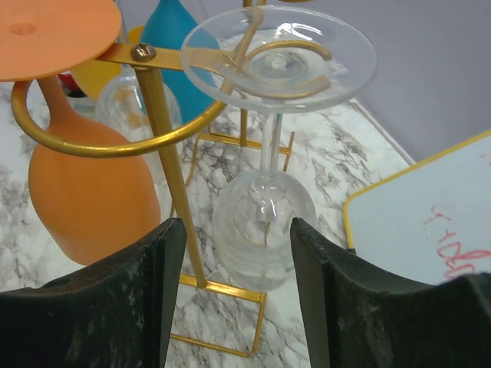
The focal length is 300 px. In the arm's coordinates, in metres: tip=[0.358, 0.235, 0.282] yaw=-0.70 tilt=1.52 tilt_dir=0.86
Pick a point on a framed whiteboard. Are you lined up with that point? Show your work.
Framed whiteboard: pixel (418, 224)
Where the gripper would land if lowered vertically: (221, 337)
Offset right in the image: about 0.228 m
Offset up in the image: about 0.106 m
Image right, in the arm's axes = (cos(yaw), sin(yaw)) = (cos(-0.70), sin(-0.70)) = (0.765, -0.644)
Image up, in the arm's axes = (-sin(yaw), cos(yaw)) = (0.644, 0.765)
Move = offset right * image right + offset up * image up = 0.228 * (0.765, -0.644) + 0.106 * (0.644, 0.765) = (0.243, -0.066) m
Goal = tip + move = (0.358, 0.235) + (0.243, -0.066) = (0.601, 0.169) m
Length of the move = sqrt(0.243^2 + (-0.066)^2) = 0.252 m
Lined up (within 0.02 m)? 0.252 >= 0.02, so no
